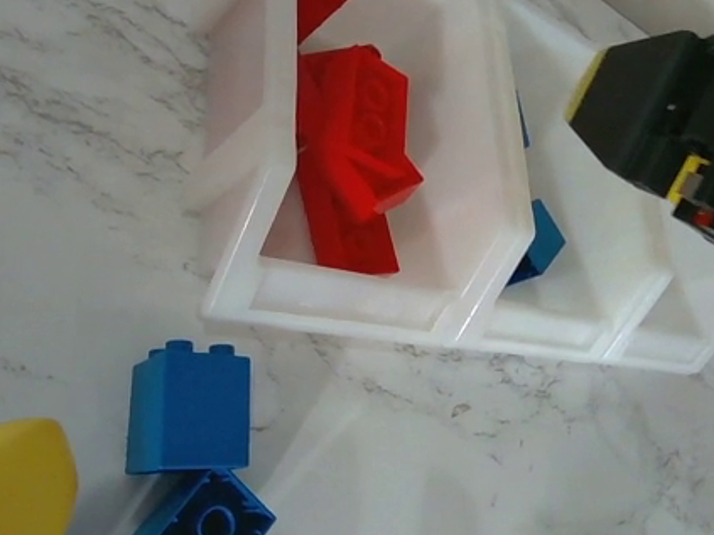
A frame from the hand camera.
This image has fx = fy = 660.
Question: Estimate depth: the surface at column 215, row 304. Give it in centimetres. Round it.
Answer: Around 24 centimeters

Question: The surface at column 414, row 356 — depth (centimetres)? Round it.
Answer: Around 33 centimeters

Question: So how far is the surface at column 7, row 154 from the surface at column 149, row 211 (centimetres)? Round it.
Answer: Around 5 centimeters

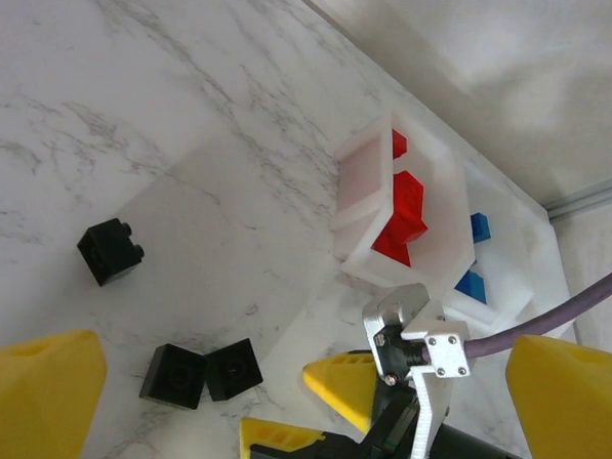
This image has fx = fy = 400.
Question: Estimate depth: the surface at column 56, row 42. Give it in centimetres. Round it.
Answer: Around 29 centimeters

Question: The surface at column 43, row 66 — depth (centimetres)? Round it.
Answer: Around 28 centimeters

Question: So how far is the surface at column 336, row 179 from the surface at column 357, row 163 (centimetres)? Round it.
Answer: Around 3 centimeters

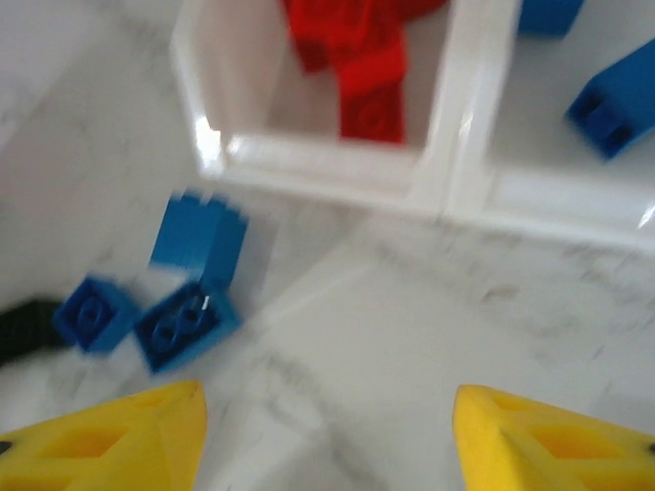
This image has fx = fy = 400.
Question: Estimate depth: the surface at column 385, row 315. Give it in centimetres. Round it.
Answer: Around 20 centimeters

Question: The surface at column 130, row 90 — depth (centimetres)? Round it.
Answer: Around 27 centimeters

Question: So how far is the surface at column 559, row 104 from the surface at column 343, row 464 (centimetres)? Round it.
Answer: Around 21 centimeters

